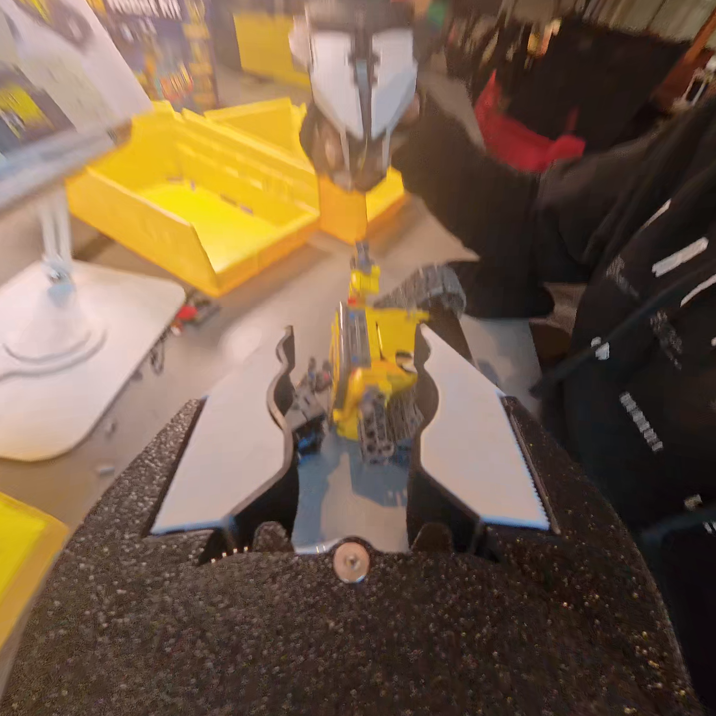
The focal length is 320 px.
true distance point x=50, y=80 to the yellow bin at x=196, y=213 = 28.2cm
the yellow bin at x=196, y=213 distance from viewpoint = 49.4cm
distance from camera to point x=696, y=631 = 19.3cm
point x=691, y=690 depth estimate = 19.5cm
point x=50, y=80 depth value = 21.8cm
